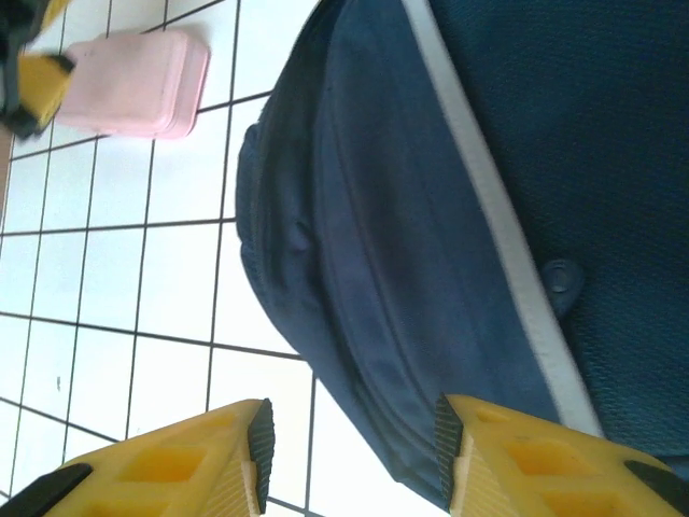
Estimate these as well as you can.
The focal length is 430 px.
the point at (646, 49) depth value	12.9 centimeters
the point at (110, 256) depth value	42.1 centimeters
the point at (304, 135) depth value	24.6 centimeters
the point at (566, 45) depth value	14.1 centimeters
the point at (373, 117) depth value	19.3 centimeters
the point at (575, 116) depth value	13.9 centimeters
